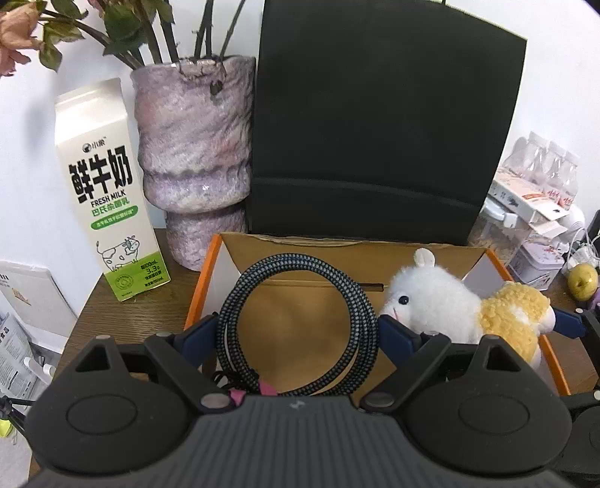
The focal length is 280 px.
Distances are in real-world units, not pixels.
The point at (406, 161) lies at a distance from the point at (137, 365) of about 25.9 centimeters.
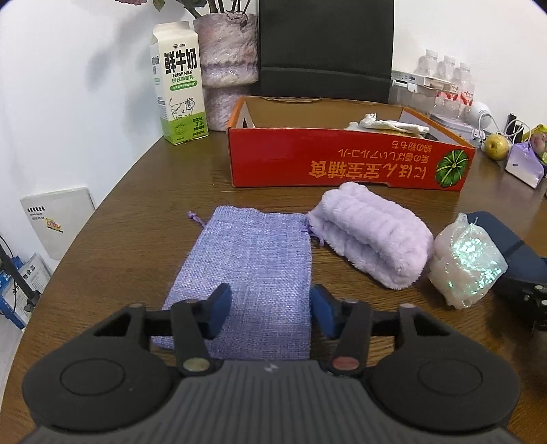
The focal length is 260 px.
The point at (135, 88) lies at a distance from the point at (148, 180) of about 36.3 centimeters.
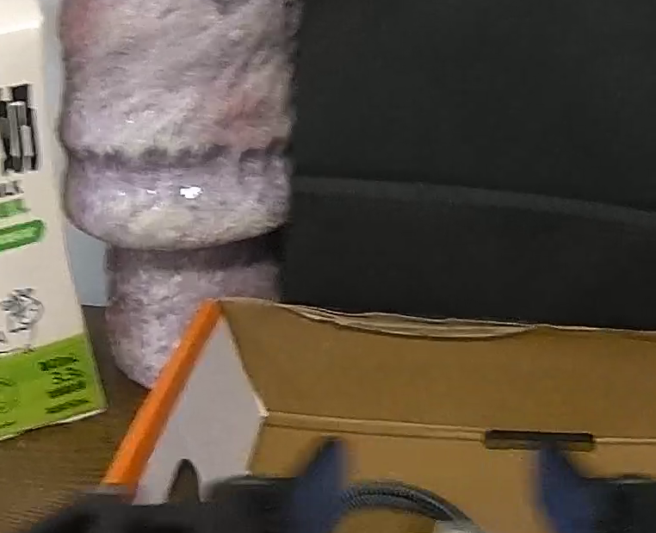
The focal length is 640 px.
The point at (496, 75) lies at a distance from the point at (438, 277) of about 9.3 centimeters.
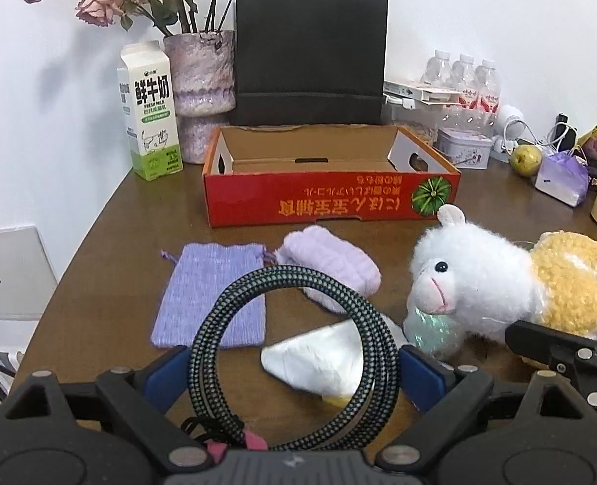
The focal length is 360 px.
The point at (123, 346) lies at a distance from the point at (516, 244) of about 47.6 centimeters.
